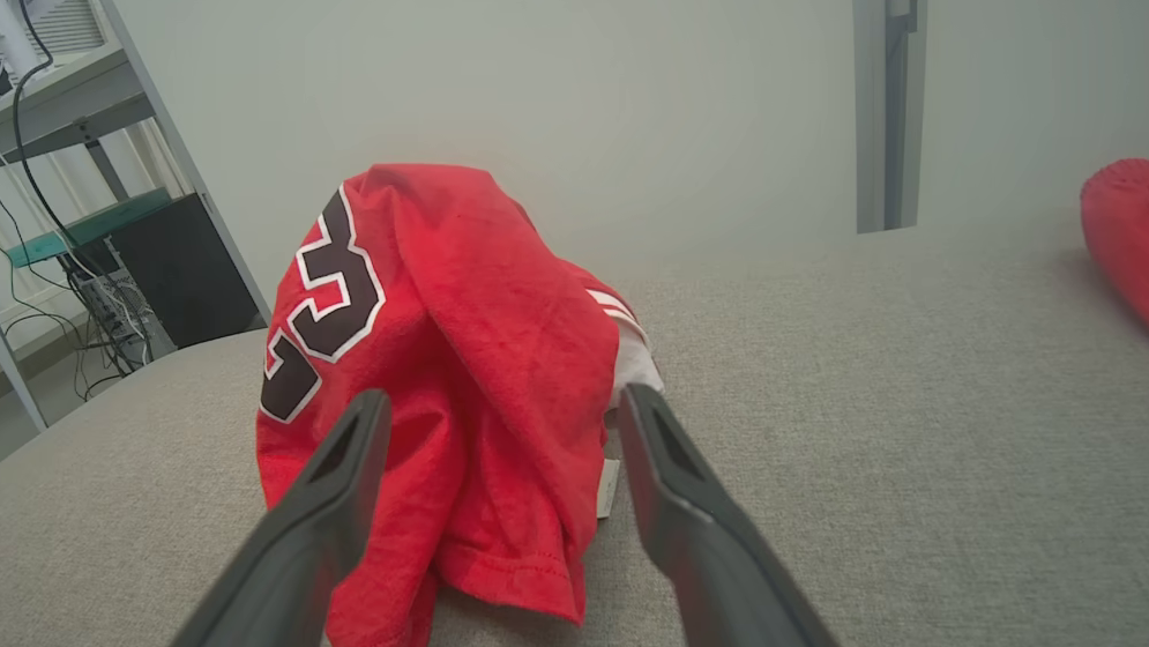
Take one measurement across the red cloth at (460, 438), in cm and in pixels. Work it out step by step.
Real size ~ 14.6 cm
Edges: (259, 414), (602, 455)
Size in pixels = sqrt((602 - 259)**2 + (455 - 414)**2) = 345 px
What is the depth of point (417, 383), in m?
0.21
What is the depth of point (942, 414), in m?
0.24
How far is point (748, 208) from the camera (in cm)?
72.6
